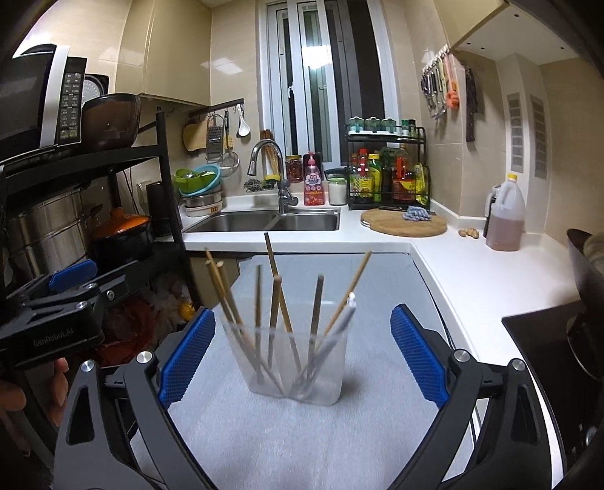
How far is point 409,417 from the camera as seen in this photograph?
0.228 meters

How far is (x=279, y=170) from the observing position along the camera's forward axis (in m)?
1.084

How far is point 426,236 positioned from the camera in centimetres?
69.7

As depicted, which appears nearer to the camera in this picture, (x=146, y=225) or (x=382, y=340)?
(x=382, y=340)

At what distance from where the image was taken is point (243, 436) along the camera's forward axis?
22.4cm

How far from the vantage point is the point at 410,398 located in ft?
0.839

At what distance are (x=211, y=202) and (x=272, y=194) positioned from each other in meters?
0.347

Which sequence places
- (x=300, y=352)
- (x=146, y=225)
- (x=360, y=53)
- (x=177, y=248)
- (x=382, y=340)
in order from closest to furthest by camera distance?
(x=300, y=352), (x=382, y=340), (x=146, y=225), (x=177, y=248), (x=360, y=53)

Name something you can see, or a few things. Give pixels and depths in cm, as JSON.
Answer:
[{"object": "sink", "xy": [272, 221], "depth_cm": 106.9}]

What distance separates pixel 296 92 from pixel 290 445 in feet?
4.879

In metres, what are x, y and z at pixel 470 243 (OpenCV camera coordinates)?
(0.557, -0.012, 0.617)

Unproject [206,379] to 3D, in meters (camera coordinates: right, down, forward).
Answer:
(-0.160, 0.221, 0.317)

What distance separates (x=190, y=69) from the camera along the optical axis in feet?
2.823

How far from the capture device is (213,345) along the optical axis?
1.288 ft

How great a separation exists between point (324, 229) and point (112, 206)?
3.131ft

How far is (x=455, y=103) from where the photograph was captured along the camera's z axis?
0.559 m

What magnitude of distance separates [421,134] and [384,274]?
83.0 centimetres

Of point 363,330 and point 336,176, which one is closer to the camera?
point 363,330
